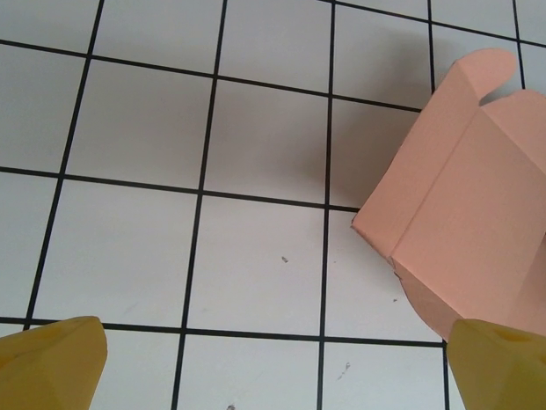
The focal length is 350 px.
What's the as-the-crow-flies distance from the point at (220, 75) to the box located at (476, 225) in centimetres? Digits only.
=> 23.3
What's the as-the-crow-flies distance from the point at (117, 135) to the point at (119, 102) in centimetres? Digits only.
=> 2.7
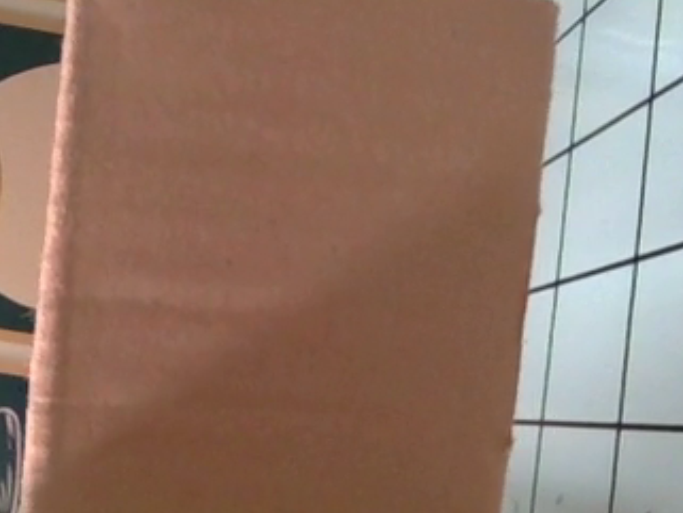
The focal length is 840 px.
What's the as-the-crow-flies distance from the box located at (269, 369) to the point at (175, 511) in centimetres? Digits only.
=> 1.5
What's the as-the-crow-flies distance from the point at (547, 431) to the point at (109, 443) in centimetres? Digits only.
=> 55.4
